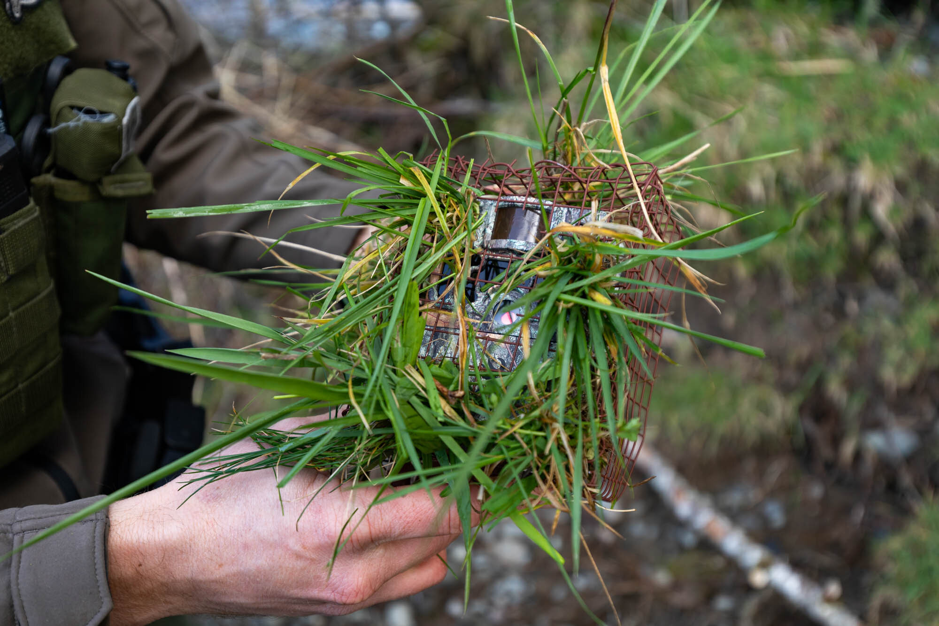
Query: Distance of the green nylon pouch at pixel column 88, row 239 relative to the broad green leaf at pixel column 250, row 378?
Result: 29.9 cm.
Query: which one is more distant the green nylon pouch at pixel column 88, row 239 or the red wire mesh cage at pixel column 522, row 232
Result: The green nylon pouch.
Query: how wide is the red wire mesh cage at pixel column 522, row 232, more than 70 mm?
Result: Yes.
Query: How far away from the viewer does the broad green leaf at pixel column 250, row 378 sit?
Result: 36.3 cm.
